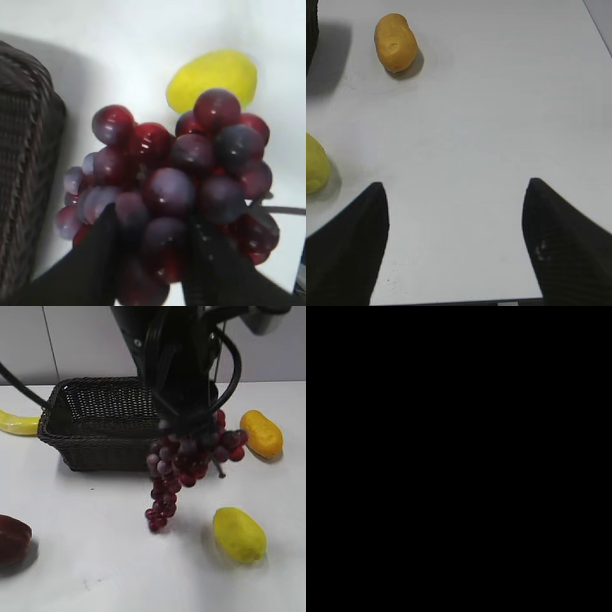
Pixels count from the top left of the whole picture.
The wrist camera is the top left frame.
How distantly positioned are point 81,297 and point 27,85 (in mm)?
318

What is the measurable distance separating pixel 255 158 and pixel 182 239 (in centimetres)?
4.3

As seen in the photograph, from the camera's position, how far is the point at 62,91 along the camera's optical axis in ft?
1.208

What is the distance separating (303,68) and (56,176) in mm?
297

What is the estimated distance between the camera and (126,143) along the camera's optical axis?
130 millimetres

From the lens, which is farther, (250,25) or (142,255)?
(250,25)

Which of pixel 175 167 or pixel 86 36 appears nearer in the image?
pixel 175 167

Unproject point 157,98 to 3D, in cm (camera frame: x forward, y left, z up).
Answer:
(34.8, -0.5, 6.1)

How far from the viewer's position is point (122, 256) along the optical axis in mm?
101

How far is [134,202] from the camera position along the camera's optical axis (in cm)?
10.2

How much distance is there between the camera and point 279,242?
335mm

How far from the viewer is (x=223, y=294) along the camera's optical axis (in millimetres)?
67

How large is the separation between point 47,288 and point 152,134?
0.234 feet

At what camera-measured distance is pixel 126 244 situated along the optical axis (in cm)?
10.0

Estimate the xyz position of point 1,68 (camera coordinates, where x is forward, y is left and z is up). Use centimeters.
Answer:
(31.8, 15.6, 8.7)

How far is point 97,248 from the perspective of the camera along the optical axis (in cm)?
8.5

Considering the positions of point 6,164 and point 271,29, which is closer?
point 271,29
